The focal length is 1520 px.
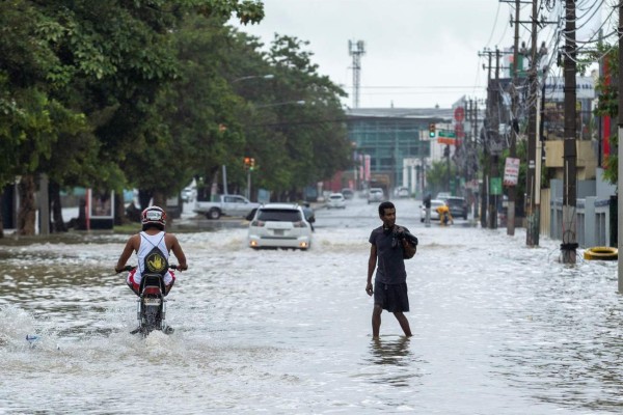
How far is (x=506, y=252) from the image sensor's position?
4775cm

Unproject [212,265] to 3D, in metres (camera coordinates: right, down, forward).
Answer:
(-2.51, 1.46, 38.50)

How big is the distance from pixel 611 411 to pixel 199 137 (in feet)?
218

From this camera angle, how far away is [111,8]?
3781 cm

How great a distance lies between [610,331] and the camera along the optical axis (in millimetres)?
19641

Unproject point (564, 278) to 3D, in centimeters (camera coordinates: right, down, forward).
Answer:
(545, 153, 3278)

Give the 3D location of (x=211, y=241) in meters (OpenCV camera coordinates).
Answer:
(-3.77, 1.27, 57.16)

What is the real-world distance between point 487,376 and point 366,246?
3769 centimetres

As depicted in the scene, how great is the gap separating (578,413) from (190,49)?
65.2 metres

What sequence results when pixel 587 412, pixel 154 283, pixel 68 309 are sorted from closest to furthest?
pixel 587 412, pixel 154 283, pixel 68 309

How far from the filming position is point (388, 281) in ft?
59.9

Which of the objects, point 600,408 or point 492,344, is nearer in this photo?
point 600,408

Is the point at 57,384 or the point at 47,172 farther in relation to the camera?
the point at 47,172

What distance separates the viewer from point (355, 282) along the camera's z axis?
30922 mm

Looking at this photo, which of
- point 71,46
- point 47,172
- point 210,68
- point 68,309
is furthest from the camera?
point 210,68

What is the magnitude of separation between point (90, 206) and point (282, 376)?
5737cm

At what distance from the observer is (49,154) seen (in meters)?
47.0

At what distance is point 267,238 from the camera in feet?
155

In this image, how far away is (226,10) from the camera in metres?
34.9

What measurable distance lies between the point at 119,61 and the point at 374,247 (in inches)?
813

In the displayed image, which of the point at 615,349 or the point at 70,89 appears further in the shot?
the point at 70,89

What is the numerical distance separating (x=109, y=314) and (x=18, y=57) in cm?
1308

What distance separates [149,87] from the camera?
4184 cm
